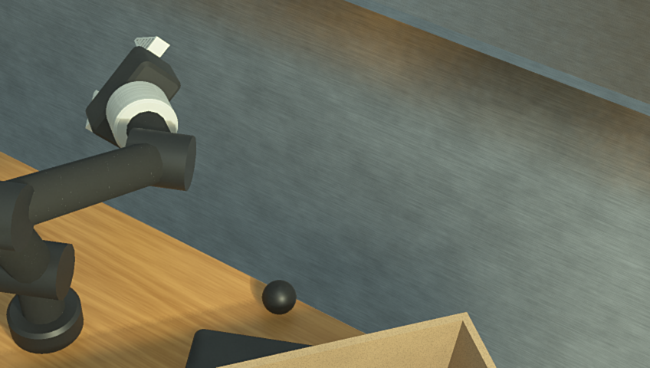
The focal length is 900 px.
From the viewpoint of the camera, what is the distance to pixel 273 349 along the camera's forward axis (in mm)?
995

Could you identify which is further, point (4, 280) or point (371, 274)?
point (371, 274)

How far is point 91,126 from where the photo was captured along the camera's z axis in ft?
3.449

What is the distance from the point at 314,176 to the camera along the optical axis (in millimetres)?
1290

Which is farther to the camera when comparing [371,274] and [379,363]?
[371,274]

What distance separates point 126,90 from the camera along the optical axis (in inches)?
40.05

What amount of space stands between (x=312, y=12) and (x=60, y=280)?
1.461 feet

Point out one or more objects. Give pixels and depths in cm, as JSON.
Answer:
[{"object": "ball", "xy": [279, 297], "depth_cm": 101.3}]

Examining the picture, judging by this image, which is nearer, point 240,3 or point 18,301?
point 18,301

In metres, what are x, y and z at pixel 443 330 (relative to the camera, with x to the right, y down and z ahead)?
(0.120, 0.147, 0.907)

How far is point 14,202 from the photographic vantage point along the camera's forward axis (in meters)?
0.758

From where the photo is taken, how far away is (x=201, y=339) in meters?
0.997

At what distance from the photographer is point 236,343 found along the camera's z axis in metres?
0.997

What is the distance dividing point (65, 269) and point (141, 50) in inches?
11.08

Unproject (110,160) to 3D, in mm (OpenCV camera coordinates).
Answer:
(-210, -23, 880)

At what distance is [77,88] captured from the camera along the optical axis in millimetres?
1446

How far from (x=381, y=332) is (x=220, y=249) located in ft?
2.215

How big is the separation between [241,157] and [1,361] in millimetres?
497
